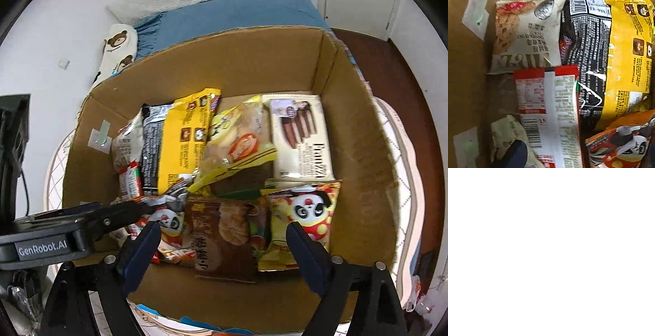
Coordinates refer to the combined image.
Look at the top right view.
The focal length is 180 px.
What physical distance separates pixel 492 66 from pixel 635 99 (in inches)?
5.76

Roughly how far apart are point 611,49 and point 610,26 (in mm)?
23

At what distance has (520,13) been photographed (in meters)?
0.15

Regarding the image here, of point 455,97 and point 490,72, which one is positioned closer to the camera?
point 455,97

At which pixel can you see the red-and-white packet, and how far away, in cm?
[552,128], 15.8 cm

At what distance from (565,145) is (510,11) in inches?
5.41

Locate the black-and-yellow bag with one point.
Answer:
(614, 58)

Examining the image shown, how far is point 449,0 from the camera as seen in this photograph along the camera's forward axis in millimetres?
96

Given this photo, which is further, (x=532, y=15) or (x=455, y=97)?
(x=532, y=15)

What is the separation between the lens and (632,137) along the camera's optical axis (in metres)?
0.13

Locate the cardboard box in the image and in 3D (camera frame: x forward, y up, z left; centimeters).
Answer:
[451,82], at (11.4, 0.2, 7.4)

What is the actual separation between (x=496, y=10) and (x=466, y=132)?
120 millimetres

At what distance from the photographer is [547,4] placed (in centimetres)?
15.4

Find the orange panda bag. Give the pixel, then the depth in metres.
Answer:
(618, 151), 0.130 metres

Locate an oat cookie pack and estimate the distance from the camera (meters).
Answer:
[521, 35], 0.152 meters

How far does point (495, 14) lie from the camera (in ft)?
0.58

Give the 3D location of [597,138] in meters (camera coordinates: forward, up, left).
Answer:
(0.121, -0.039, -0.033)

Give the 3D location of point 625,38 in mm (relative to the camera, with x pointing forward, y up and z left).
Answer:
(157, 45, -70)

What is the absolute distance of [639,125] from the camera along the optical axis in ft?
0.42

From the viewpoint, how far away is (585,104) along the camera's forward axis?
6.19 inches

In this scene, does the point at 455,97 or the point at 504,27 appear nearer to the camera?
the point at 455,97

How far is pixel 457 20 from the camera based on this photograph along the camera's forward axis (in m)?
0.11
